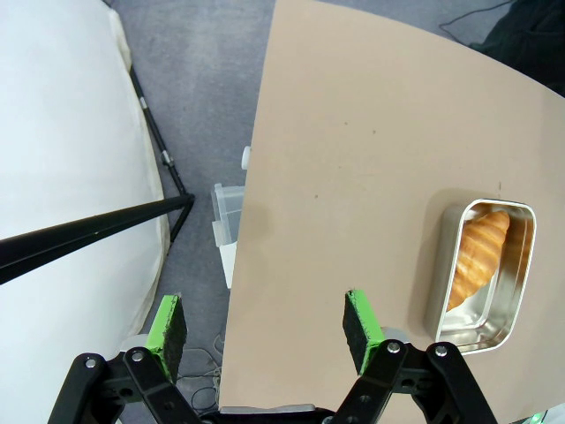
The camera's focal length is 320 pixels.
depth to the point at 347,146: 33 cm
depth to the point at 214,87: 117 cm
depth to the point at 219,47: 115 cm
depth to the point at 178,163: 120 cm
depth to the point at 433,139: 34 cm
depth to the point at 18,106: 46 cm
